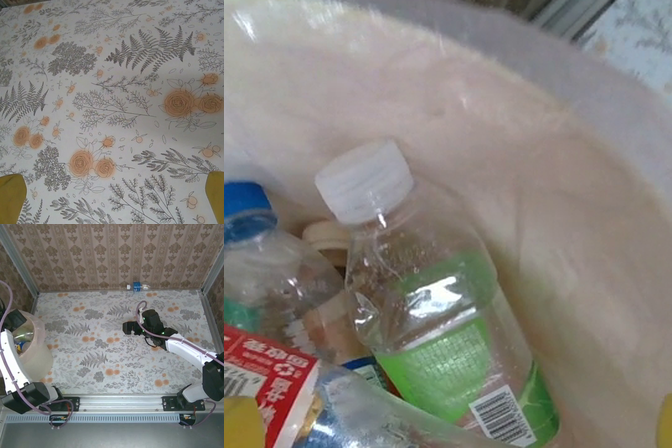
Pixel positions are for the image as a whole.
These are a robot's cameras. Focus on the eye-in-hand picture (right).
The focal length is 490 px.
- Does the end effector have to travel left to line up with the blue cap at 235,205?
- yes
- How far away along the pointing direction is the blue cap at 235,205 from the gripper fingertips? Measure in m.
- 0.122 m
